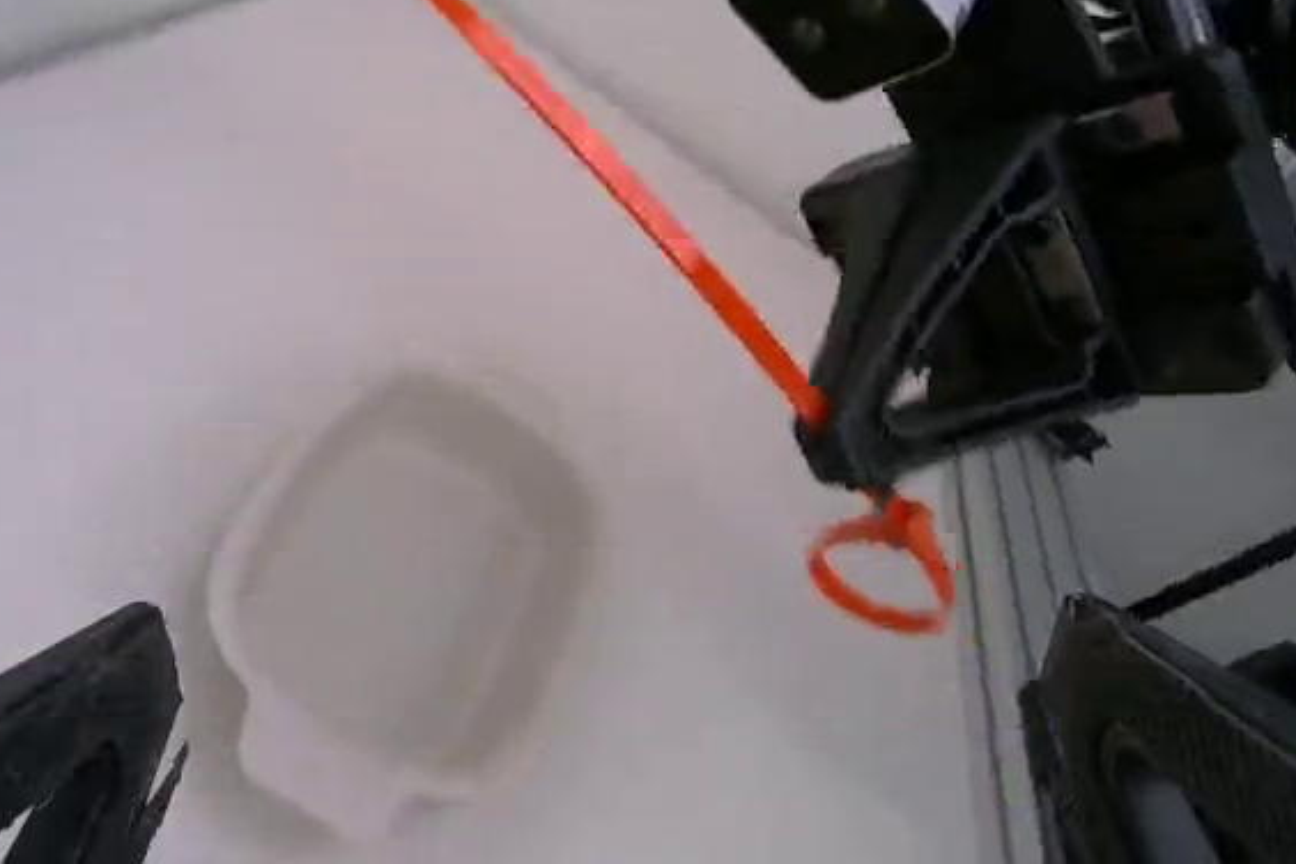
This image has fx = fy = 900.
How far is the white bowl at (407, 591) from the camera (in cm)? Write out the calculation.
Actual size ~ 14.2 cm
Opposite edges: (252, 497), (535, 714)
Apparent size = sqrt((535 - 252)**2 + (714 - 497)**2) = 357 px
Depth = focal length * actual size / apparent size = 900 * 14.2 / 357 = 35.8 cm
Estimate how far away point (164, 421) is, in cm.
38.8
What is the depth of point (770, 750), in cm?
45.4
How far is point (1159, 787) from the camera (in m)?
0.080
